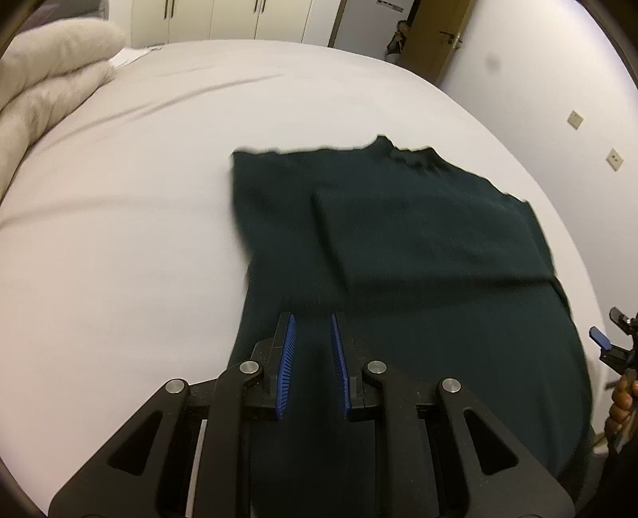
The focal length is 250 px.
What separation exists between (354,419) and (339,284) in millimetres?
107

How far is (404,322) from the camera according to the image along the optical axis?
0.163 m

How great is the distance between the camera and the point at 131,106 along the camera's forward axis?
297 mm

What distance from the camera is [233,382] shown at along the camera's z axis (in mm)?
69

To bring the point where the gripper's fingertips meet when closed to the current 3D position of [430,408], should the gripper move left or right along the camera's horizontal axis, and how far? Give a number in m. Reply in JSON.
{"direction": "right", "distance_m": 0.039}

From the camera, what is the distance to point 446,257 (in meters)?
0.200

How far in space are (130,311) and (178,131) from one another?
0.241m

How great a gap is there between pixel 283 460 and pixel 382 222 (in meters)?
0.195

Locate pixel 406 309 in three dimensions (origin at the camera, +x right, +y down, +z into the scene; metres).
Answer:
(0.071, 0.038, 0.169)

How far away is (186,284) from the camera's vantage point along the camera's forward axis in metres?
0.151

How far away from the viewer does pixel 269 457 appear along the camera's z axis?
99mm

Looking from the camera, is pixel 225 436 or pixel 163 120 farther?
pixel 163 120

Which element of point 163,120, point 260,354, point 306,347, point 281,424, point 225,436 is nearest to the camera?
point 225,436

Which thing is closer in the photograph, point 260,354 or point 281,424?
point 260,354

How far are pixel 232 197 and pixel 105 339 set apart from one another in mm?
152

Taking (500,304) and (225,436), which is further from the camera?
(500,304)

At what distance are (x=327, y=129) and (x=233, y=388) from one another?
1.080 feet

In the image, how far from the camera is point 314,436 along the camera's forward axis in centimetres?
11.0

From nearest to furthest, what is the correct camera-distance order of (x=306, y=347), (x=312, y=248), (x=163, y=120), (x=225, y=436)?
(x=225, y=436), (x=306, y=347), (x=312, y=248), (x=163, y=120)

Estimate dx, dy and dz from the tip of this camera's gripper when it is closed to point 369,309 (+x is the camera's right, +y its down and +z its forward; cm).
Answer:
(4.1, 0.1, 3.3)

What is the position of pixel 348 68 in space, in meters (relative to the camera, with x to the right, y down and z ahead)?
(0.134, -0.645, 0.656)

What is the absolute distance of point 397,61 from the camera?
2128 mm

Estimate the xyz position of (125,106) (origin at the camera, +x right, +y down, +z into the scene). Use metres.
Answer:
(-0.342, -0.279, 0.297)

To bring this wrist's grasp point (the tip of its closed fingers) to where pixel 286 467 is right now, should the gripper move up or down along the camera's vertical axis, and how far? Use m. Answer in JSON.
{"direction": "down", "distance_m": 0.078}

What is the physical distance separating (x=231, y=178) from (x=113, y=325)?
0.164 meters

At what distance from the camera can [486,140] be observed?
54.3cm

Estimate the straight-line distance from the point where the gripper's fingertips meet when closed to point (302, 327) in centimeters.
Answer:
1.9
